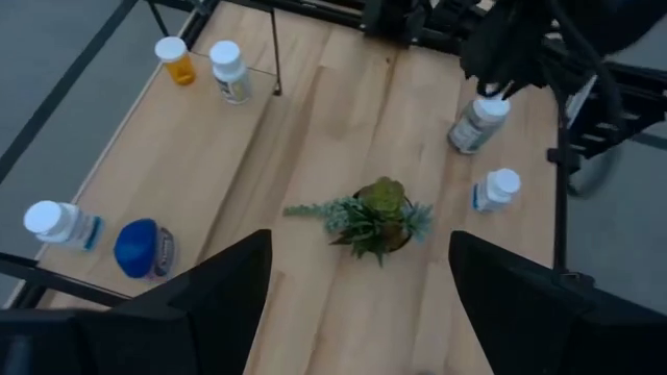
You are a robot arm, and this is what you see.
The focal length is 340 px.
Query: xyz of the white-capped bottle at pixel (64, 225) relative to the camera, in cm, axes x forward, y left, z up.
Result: [39.7, 32.3, -4.2]
